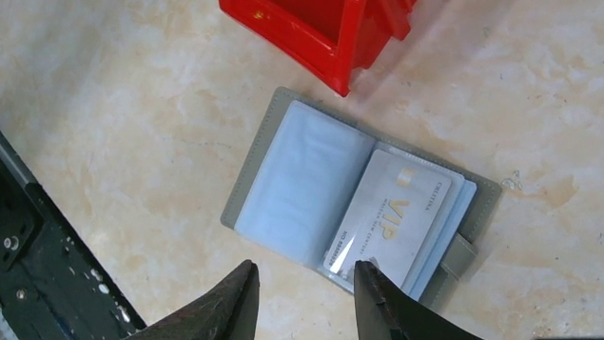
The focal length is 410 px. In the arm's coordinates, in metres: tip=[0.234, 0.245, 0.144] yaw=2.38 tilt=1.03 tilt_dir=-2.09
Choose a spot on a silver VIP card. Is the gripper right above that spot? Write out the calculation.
Silver VIP card: at (400, 191)
Going straight down, the gripper lands at: (384, 263)
Gap right in the image ≈ 0.014 m
Gap up in the image ≈ 0.044 m
Image right, in the arm's axes = (cos(yaw), sin(yaw)) = (cos(2.38), sin(2.38)) = (-0.724, 0.690)
Image up, in the arm's axes = (-sin(yaw), cos(yaw)) = (-0.690, -0.724)
Move = gap right · image right + gap up · image up = 0.014 · (-0.724, 0.690) + 0.044 · (-0.690, -0.724) = (-0.040, -0.022) m
Target = tip + move = (0.234, 0.245) + (-0.040, -0.022) = (0.194, 0.223) m
Length of the move = √((-0.040)² + (-0.022)²) = 0.046 m
Lined up (within 0.02 m)? 0.046 ≥ 0.02, so no
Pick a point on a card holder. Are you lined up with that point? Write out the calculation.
Card holder: at (292, 230)
Going straight down, the gripper lands at: (384, 263)
Gap right in the image ≈ -0.056 m
Gap up in the image ≈ 0.023 m
Image right, in the arm's axes = (cos(yaw), sin(yaw)) = (cos(2.38), sin(2.38)) = (-0.724, 0.690)
Image up, in the arm's axes = (-sin(yaw), cos(yaw)) = (-0.690, -0.724)
Move = gap right · image right + gap up · image up = -0.056 · (-0.724, 0.690) + 0.023 · (-0.690, -0.724) = (0.025, -0.055) m
Target = tip + move = (0.234, 0.245) + (0.025, -0.055) = (0.259, 0.190) m
Length of the move = √(0.025² + (-0.055)²) = 0.060 m
Lined up (within 0.02 m)? 0.060 ≥ 0.02, so no
